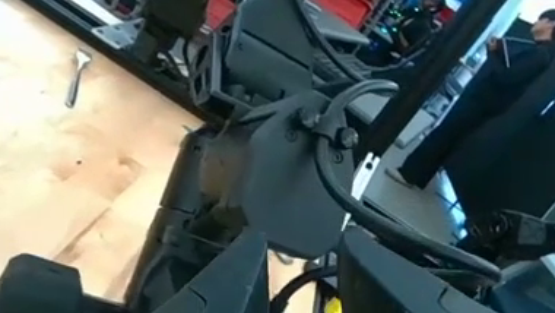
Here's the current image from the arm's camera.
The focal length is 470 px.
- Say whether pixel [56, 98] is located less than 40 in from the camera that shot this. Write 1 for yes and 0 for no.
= 1
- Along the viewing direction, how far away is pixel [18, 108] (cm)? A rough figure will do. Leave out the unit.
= 50
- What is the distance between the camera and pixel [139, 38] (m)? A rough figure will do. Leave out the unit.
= 0.72
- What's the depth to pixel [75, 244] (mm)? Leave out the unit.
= 397
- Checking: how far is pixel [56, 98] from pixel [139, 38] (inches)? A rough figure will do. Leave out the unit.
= 8
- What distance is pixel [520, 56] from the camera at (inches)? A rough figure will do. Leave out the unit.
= 125
